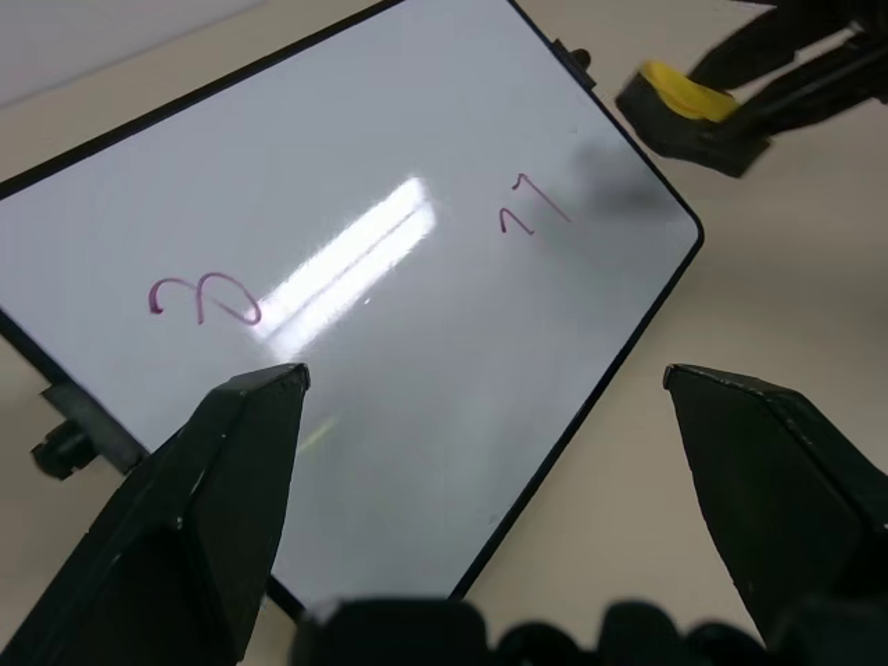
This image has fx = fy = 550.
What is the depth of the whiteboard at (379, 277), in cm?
21.0
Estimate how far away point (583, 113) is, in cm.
29.1
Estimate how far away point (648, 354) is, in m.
0.268
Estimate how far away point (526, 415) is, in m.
0.220
